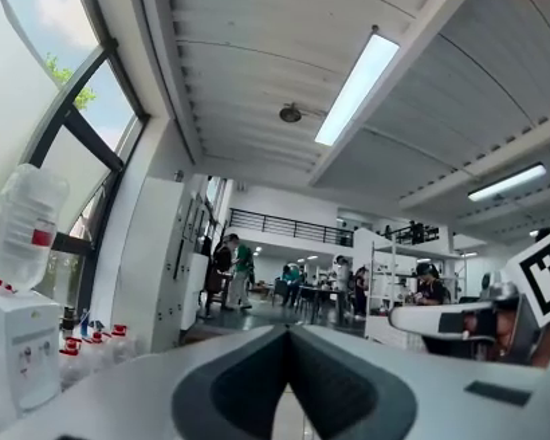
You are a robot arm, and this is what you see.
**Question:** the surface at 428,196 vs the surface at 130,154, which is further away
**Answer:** The surface at 428,196.

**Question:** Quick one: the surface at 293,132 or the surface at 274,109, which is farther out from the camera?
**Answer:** The surface at 293,132.

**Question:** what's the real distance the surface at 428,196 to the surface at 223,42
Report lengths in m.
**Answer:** 3.55 m.

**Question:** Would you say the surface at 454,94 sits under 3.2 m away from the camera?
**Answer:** Yes.

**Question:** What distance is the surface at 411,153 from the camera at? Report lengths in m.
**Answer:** 2.31 m.

